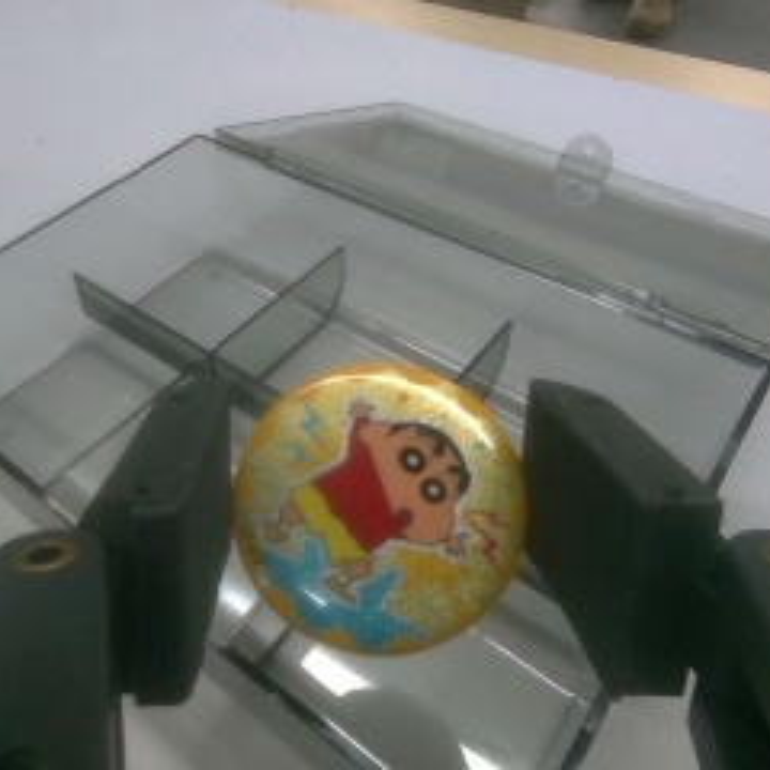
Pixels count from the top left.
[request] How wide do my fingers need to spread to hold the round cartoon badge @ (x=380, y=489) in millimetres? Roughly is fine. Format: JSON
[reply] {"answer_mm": 35}
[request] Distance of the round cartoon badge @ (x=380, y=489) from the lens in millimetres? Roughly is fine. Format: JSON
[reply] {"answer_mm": 85}
